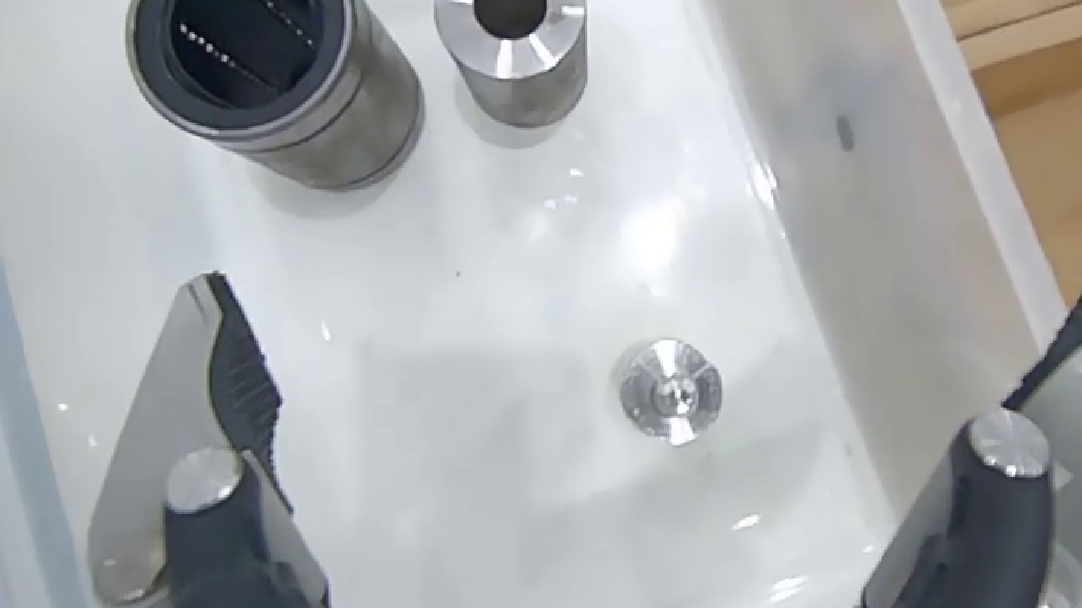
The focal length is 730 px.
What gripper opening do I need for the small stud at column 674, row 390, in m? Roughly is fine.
0.03 m
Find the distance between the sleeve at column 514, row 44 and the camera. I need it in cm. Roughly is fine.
18 cm
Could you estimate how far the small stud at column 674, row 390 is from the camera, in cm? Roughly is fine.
23 cm
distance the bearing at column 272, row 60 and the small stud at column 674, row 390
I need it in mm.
150 mm
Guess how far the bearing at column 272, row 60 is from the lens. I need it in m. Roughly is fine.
0.20 m
